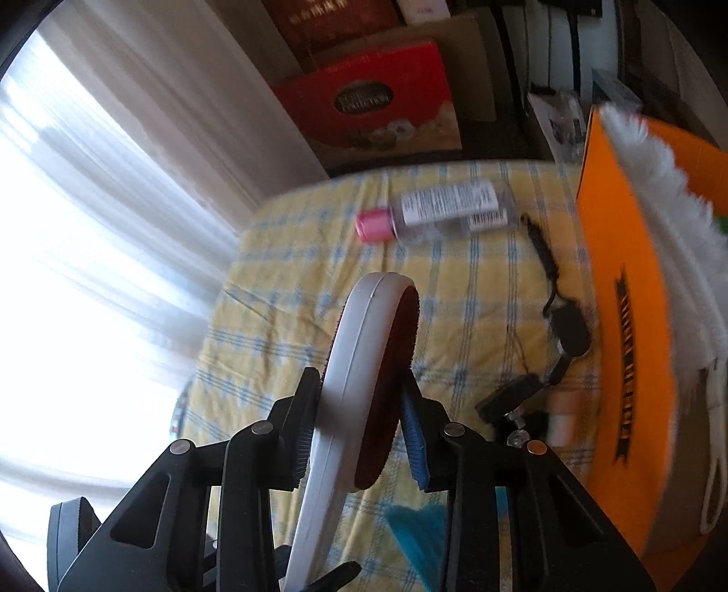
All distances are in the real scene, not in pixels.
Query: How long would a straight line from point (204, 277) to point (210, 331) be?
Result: They're about 15.6 centimetres apart.
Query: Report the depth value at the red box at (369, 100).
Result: Roughly 39.2 centimetres from the viewpoint.
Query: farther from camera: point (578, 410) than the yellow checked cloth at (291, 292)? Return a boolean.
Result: False
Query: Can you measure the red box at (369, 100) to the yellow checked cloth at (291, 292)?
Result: Close to 37.7 centimetres.
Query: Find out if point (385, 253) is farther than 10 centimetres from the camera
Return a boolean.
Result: True
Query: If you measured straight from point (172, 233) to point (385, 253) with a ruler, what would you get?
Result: 28.2 centimetres or so.
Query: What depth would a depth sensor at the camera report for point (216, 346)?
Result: Point (216, 346) sits about 24.8 centimetres away.
